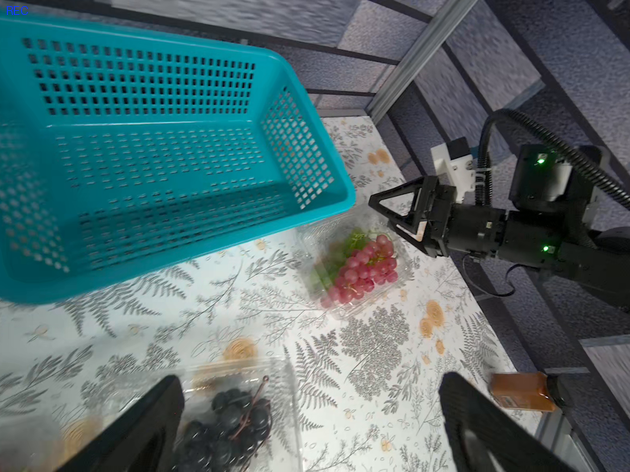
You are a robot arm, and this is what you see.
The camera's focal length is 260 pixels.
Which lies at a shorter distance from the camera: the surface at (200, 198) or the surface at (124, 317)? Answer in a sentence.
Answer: The surface at (124, 317) is closer to the camera.
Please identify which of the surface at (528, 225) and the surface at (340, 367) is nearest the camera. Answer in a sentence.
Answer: The surface at (528, 225) is closer.
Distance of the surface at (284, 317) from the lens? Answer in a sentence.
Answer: It's about 14.1 inches away.
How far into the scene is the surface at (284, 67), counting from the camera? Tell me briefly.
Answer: 15.5 inches or so.
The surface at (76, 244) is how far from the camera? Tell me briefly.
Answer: Approximately 10.8 inches.
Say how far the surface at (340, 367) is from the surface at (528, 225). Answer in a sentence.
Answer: I'd say 10.8 inches.
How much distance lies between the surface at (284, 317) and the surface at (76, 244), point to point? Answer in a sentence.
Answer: I get 9.7 inches.
